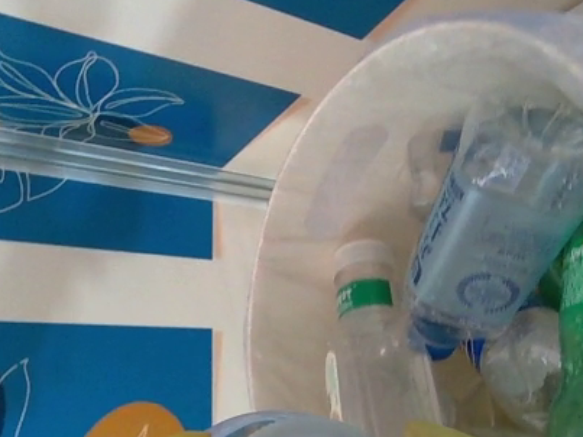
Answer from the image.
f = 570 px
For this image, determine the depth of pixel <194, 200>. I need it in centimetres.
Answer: 91.4 centimetres.
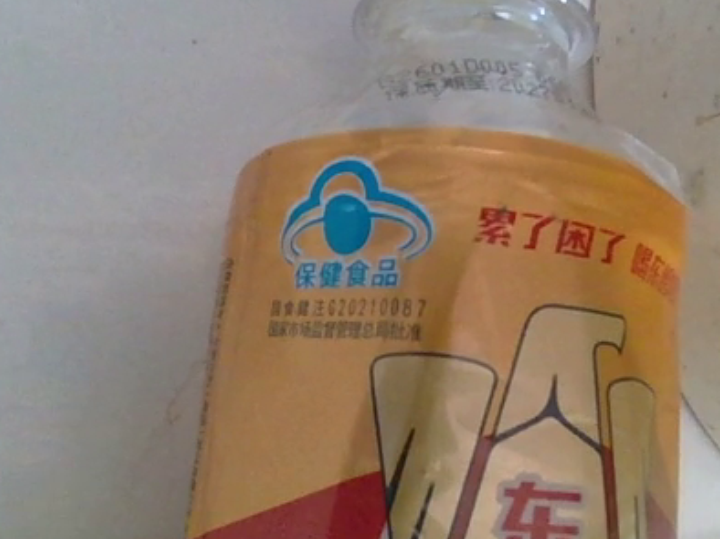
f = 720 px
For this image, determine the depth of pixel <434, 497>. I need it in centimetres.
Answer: 6.6 centimetres.
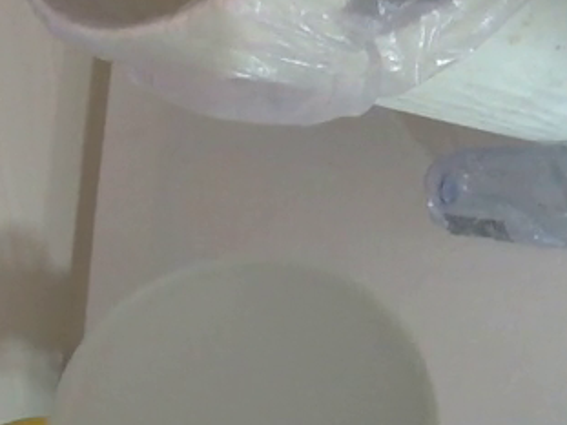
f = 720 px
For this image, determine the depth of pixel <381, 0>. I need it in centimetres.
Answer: 17.5 centimetres.
